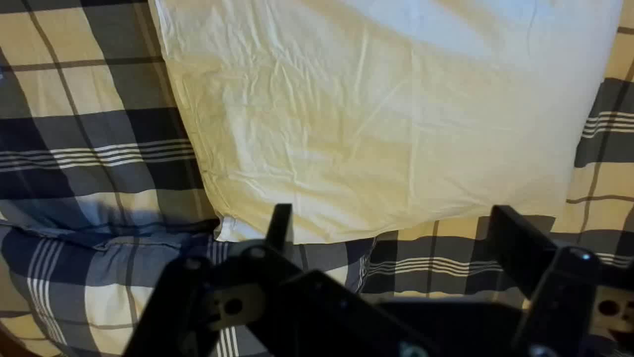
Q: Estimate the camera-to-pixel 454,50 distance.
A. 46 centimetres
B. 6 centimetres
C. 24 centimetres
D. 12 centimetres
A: A
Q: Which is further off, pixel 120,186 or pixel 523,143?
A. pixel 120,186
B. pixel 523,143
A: A
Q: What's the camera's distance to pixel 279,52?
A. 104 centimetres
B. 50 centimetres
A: B
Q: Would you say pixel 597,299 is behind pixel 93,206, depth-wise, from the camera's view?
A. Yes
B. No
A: B
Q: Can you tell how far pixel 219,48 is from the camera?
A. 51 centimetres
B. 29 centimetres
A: A
